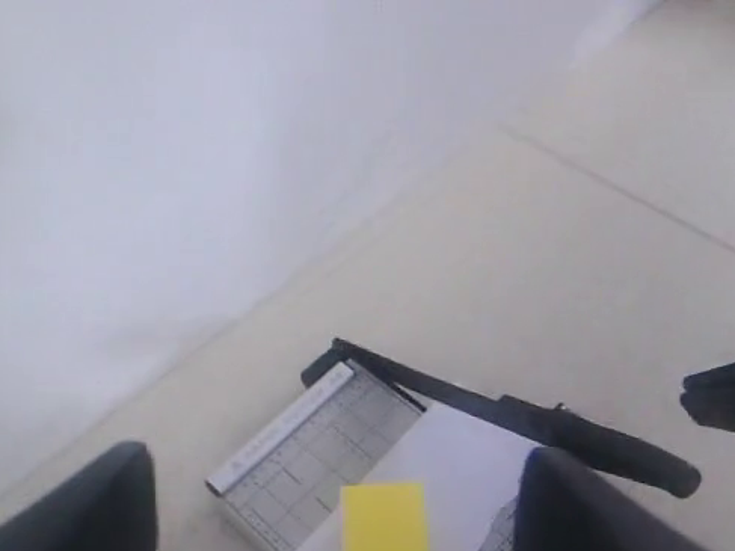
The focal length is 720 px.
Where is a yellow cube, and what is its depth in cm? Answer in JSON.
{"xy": [384, 514], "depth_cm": 52.3}
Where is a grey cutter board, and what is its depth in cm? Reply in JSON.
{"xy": [279, 483], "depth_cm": 60.9}
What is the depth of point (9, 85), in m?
0.450
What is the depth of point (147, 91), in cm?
52.6
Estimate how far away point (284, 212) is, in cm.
72.3
